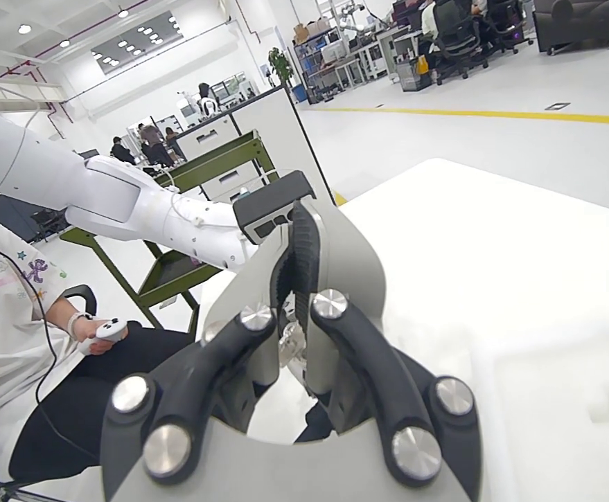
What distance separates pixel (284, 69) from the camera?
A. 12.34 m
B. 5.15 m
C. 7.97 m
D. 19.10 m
B.
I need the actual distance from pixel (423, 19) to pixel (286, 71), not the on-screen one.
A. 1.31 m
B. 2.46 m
B.
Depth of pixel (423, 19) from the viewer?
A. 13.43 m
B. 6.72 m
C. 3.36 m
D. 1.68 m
C.
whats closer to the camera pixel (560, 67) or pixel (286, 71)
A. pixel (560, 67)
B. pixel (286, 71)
A.
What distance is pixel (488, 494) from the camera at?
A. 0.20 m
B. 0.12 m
A.
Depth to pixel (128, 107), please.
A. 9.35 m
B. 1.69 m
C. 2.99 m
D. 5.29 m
D.
